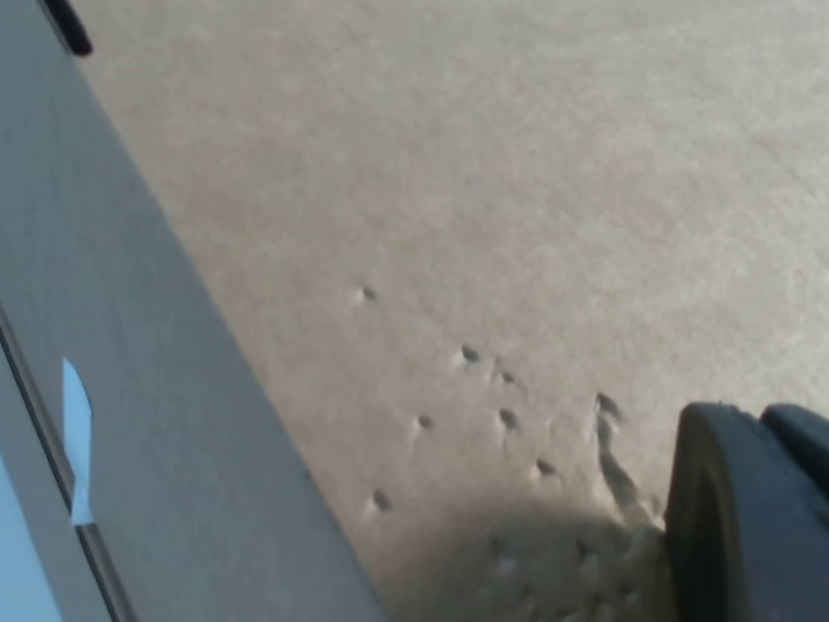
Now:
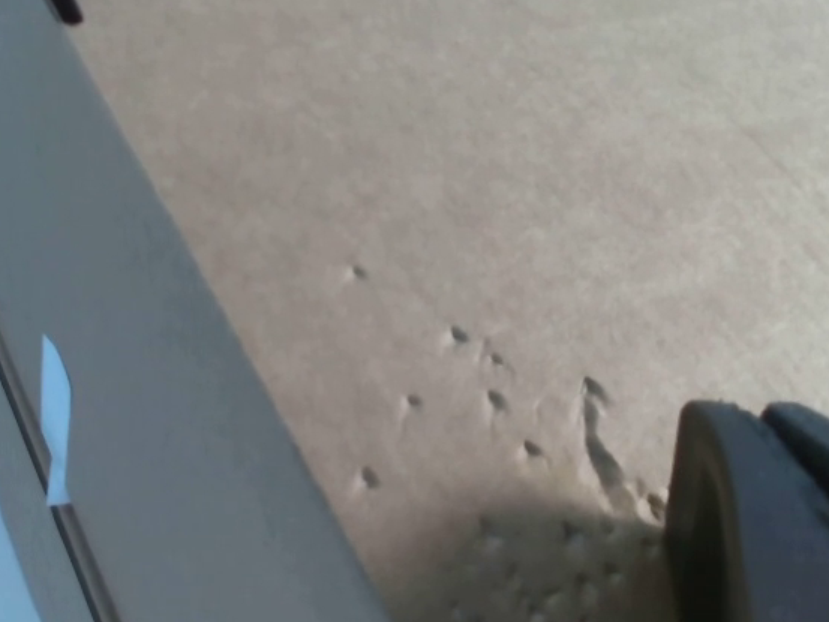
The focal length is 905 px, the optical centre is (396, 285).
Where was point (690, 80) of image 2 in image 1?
[700, 90]
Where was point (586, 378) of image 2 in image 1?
[599, 395]
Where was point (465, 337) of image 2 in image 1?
[476, 357]
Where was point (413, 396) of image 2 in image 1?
[424, 417]
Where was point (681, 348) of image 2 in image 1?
[695, 362]
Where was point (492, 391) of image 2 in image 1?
[504, 410]
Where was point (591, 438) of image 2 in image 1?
[605, 455]
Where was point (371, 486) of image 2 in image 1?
[382, 509]
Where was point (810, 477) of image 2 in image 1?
on the gripper
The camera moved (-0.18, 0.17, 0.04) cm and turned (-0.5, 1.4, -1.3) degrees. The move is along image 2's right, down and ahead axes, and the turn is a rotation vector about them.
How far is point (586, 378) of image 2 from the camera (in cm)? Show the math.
In image 1: (599, 395)
Lens distortion: small
Without the rotation = (599, 395) rotated by (0.5, -1.4, 1.3) degrees = (573, 391)
Shift in x = 573 - 586 = -13 px
Pixels from centre = 573 - 396 = 177 px
Depth = (focal length · move right - pixels from centre · move ahead) / shift = (905 · (-0.18) - 177 · 0.04) / (-13) = (-162.9 - 7.08) / (-13) = -169.98 / (-13) = 13.1 cm
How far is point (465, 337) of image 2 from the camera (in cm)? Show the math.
In image 1: (476, 357)
Lens distortion: small
Without the rotation = (476, 357) rotated by (0.5, -1.4, 1.3) degrees = (452, 350)
Shift in x = 452 - 465 = -13 px
Pixels from centre = 452 - 396 = 56 px
Depth = (focal length · move right - pixels from centre · move ahead) / shift = (905 · (-0.18) - 56 · 0.04) / (-13) = (-162.9 - 2.24) / (-13) = -165.14 / (-13) = 12.7 cm
